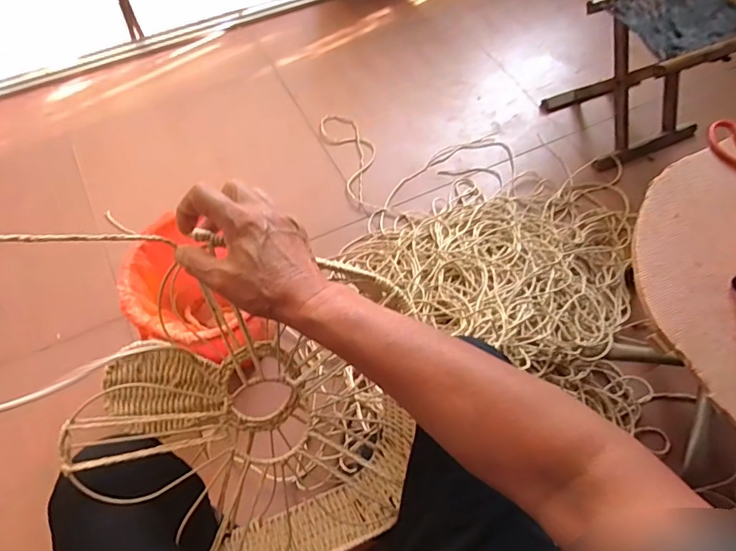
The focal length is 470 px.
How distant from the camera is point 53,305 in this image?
3.269 ft

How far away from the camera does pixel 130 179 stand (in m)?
1.166

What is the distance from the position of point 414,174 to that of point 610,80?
1.635 feet

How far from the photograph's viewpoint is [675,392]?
98.8cm

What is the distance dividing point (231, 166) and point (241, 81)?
0.288m

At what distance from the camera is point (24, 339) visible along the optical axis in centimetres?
97.5

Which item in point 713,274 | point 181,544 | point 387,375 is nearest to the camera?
point 387,375

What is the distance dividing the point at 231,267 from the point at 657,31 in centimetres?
107.9

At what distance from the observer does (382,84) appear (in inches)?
53.03

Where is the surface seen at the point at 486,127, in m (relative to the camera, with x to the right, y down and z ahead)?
(0.304, -0.383, 1.269)

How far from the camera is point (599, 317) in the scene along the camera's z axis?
936 mm

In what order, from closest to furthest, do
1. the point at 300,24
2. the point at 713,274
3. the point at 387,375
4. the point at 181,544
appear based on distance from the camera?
the point at 387,375 < the point at 181,544 < the point at 713,274 < the point at 300,24

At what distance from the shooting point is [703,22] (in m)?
1.042

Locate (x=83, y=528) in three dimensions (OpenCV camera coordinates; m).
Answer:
(-0.259, 0.230, 0.399)

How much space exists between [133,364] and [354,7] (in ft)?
4.462

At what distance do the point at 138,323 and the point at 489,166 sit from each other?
898mm

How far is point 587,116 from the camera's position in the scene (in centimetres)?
127.6

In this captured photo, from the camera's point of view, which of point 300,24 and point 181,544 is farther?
point 300,24

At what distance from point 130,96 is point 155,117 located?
12.3 cm

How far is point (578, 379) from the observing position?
0.883 meters

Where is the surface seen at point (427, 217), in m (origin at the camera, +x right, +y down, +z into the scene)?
(0.134, -0.132, 1.113)

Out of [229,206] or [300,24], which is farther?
[300,24]
